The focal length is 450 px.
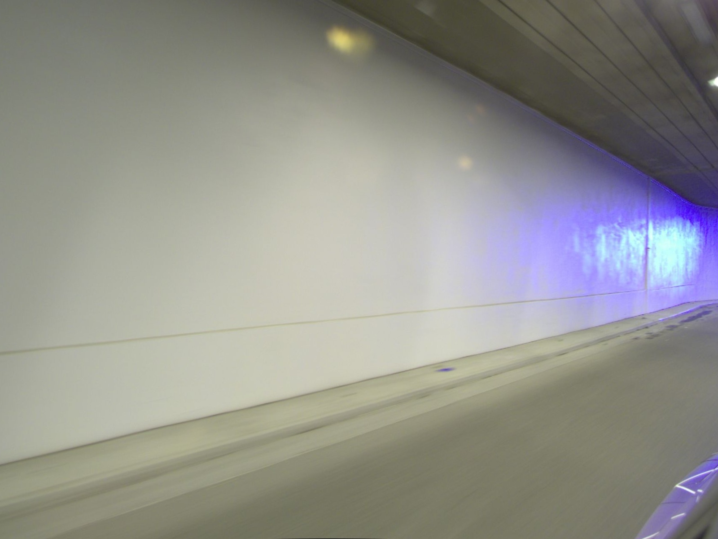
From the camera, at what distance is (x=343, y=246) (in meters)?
5.26

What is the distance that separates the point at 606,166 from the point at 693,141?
1.96 m

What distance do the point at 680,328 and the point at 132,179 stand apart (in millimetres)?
12984

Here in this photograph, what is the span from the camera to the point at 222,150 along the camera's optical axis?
4149 mm

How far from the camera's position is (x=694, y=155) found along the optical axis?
12602 mm

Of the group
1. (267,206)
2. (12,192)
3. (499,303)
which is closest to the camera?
(12,192)

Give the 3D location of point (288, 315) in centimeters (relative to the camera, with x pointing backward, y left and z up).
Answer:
(-473, 76, -47)

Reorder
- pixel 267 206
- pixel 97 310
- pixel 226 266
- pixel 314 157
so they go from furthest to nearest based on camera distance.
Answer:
pixel 314 157 > pixel 267 206 > pixel 226 266 > pixel 97 310

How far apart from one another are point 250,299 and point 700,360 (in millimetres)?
7470

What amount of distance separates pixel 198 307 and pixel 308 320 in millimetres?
1282

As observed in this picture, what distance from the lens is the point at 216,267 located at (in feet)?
13.5

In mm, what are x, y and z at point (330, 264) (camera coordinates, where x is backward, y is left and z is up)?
(-5125, 339, 60)

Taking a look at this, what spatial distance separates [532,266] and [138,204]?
726 centimetres

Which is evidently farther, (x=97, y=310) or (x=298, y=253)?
(x=298, y=253)

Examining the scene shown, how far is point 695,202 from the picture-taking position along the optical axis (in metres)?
20.9

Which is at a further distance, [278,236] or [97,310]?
[278,236]

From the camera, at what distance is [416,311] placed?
619 cm

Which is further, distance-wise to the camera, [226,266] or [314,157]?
[314,157]

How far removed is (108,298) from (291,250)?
1843 mm

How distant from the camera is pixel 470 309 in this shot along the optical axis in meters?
7.14

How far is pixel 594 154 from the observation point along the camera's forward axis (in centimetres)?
1092

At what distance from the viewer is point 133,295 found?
361 centimetres

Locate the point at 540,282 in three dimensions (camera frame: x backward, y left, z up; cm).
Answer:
(-899, -354, -25)
